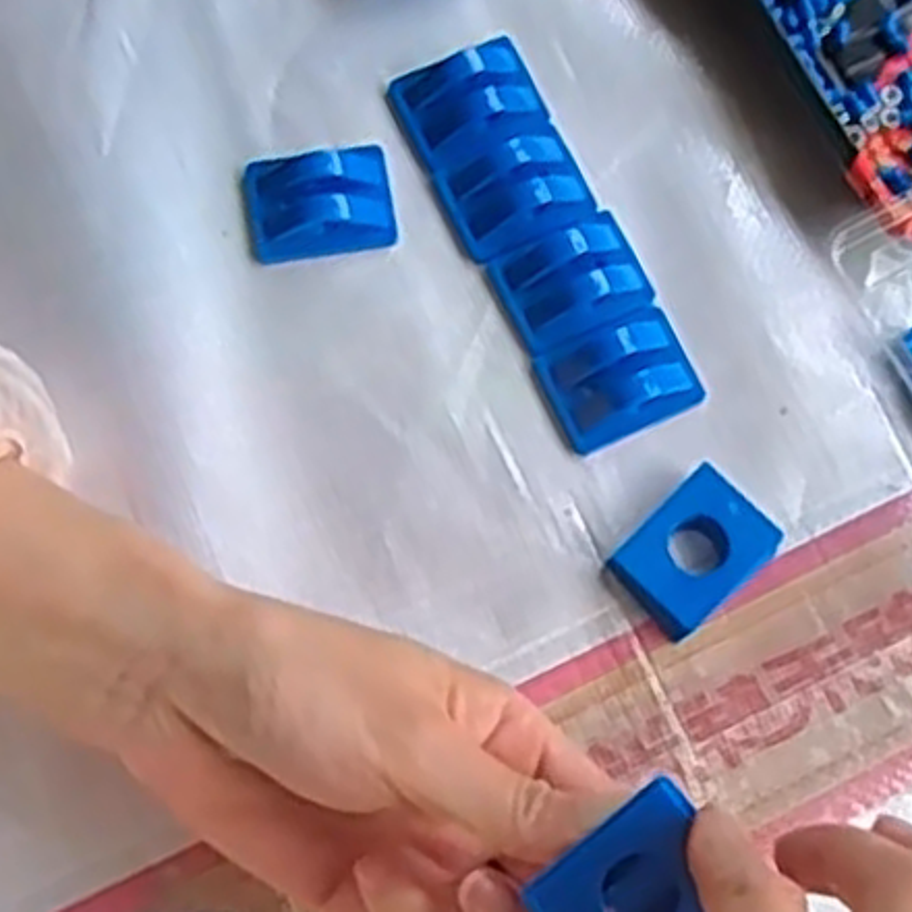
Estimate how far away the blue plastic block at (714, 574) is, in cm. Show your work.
Edge pixels: (643, 610), (752, 502)
True span ≈ 4.5 cm
Span in the image = sqrt((752 - 643)^2 + (610 - 502)^2) = 153 px
Focal length ≈ 1330 px
Distance = focal length * true span / span in the image = 1330 * 4.5 / 153 = 39.1 cm
